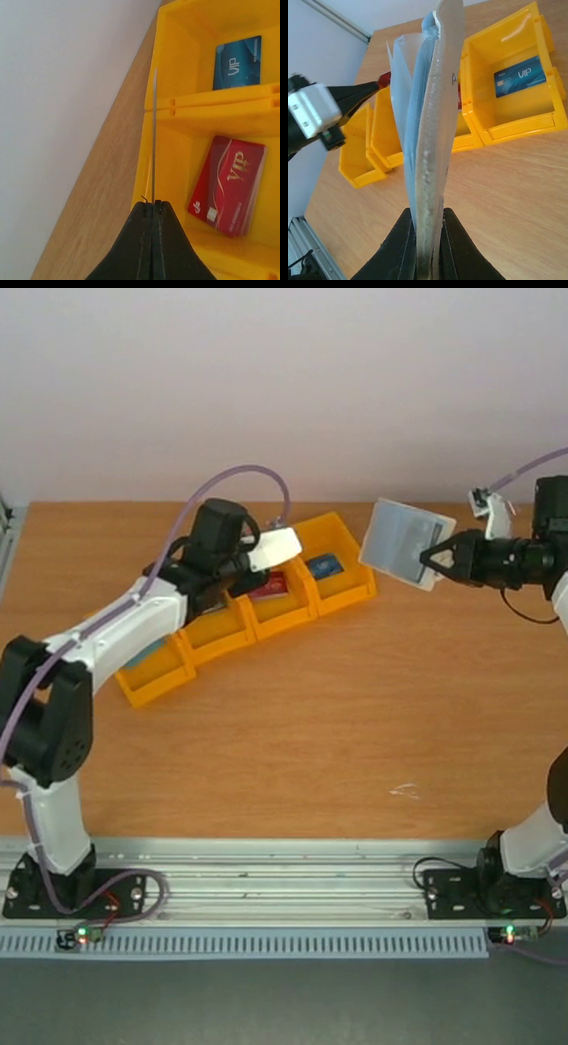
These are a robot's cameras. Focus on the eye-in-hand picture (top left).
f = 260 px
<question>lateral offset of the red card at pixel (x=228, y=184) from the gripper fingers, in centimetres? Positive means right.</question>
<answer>7.1</answer>
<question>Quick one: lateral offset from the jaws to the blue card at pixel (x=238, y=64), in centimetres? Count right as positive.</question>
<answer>9.3</answer>
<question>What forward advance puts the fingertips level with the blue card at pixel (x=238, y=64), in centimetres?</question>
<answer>21.9</answer>
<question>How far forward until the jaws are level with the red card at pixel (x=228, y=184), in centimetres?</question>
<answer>12.9</answer>
